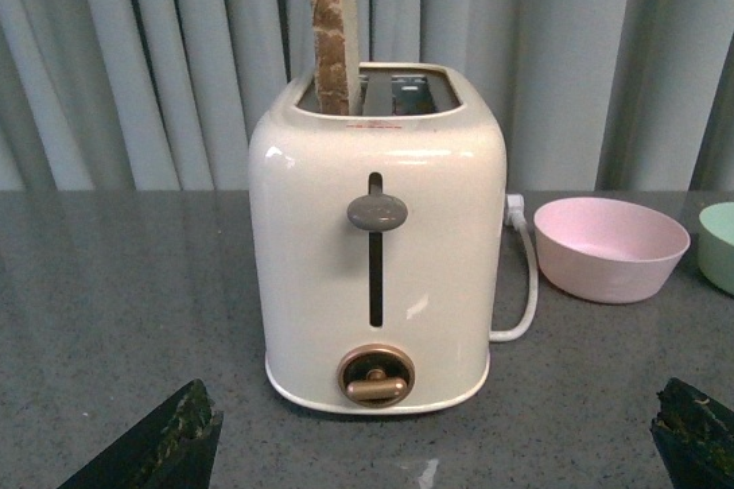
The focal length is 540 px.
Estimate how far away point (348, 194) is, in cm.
22.7
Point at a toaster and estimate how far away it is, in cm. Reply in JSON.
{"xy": [376, 206], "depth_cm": 20.9}
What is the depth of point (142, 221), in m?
0.539
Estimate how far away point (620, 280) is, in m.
0.391
